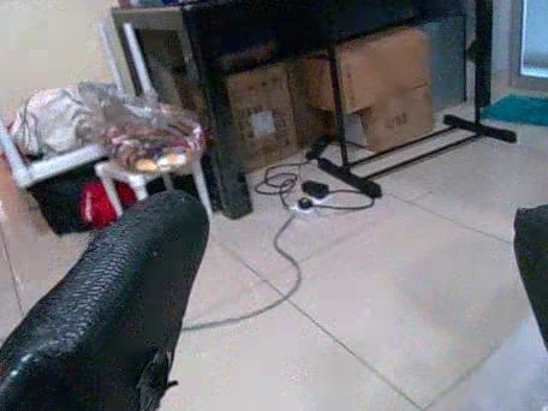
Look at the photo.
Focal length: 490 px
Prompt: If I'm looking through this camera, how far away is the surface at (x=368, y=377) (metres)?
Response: 0.98 meters

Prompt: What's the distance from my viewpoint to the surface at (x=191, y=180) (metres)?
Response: 1.76 meters

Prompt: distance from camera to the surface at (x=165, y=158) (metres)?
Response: 1.48 meters

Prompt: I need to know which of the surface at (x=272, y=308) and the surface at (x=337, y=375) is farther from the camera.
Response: the surface at (x=272, y=308)

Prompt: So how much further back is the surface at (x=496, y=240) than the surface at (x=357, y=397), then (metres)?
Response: 0.33 meters

